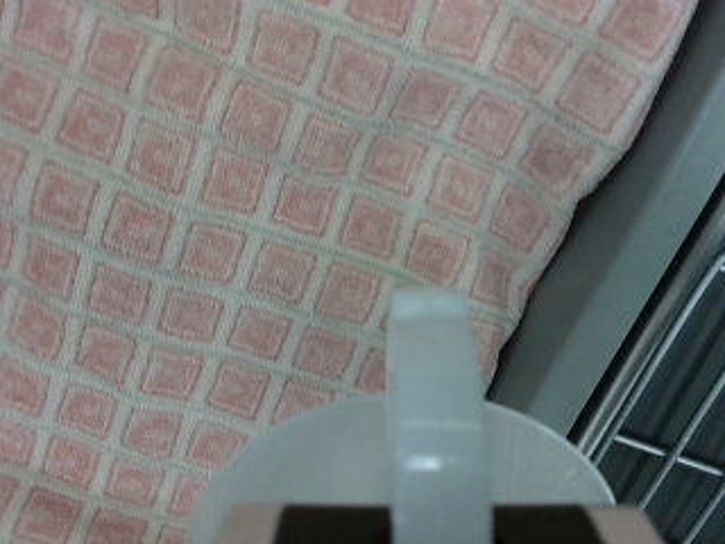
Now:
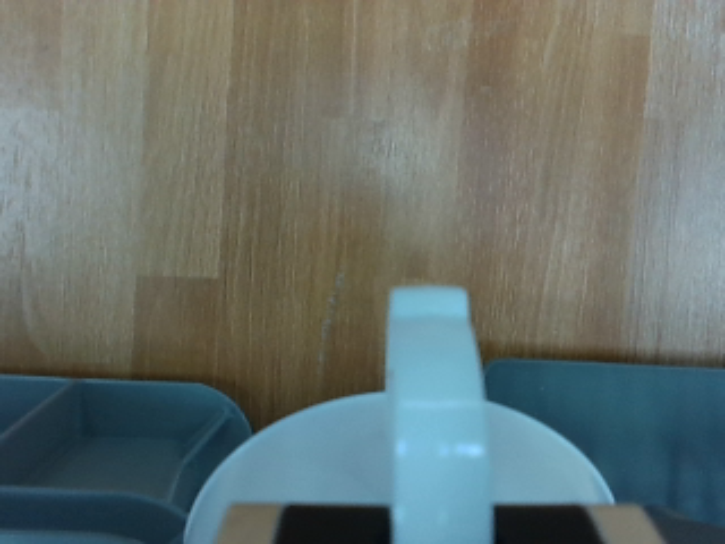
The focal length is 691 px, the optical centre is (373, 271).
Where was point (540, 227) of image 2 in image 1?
out of view
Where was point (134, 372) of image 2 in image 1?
out of view
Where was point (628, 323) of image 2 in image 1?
out of view
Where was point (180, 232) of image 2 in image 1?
out of view
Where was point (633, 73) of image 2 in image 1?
out of view
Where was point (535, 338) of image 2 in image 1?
out of view
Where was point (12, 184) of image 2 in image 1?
out of view
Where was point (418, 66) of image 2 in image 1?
out of view
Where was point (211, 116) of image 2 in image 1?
out of view
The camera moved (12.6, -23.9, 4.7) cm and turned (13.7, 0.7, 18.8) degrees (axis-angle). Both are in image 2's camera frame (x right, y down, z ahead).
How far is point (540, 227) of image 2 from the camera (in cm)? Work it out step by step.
Match in image 1: out of view, so can't triangulate
Estimated depth ≈ 25.1 cm
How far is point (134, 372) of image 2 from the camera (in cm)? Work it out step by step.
Match in image 1: out of view, so can't triangulate
Estimated depth ≈ 23.9 cm
